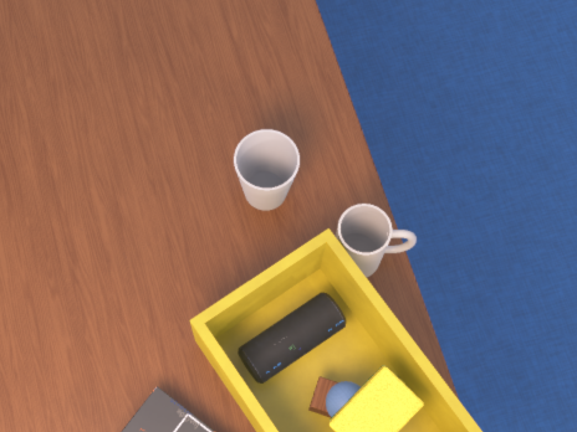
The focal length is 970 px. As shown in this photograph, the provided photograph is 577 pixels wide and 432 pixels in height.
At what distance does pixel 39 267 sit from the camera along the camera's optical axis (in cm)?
126.0

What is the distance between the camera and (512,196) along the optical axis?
206.9 centimetres

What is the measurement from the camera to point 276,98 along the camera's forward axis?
4.433 ft

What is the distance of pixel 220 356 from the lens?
43.72 inches

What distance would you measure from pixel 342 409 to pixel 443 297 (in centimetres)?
92.7

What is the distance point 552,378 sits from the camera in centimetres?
194.8

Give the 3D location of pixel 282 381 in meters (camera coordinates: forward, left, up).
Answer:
(1.221, 0.007, -0.209)

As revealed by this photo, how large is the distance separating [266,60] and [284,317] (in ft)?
1.255

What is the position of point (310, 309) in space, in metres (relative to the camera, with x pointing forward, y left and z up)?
(1.201, -0.027, -0.116)

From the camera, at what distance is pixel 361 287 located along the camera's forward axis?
1143mm

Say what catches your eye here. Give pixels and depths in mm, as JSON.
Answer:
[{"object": "mug", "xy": [369, 236], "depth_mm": 1278}, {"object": "sponge", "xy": [376, 412], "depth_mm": 1092}, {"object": "can", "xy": [292, 337], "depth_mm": 1186}]

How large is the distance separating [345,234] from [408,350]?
0.697ft

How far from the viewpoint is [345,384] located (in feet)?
3.755

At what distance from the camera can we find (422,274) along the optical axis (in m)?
2.007
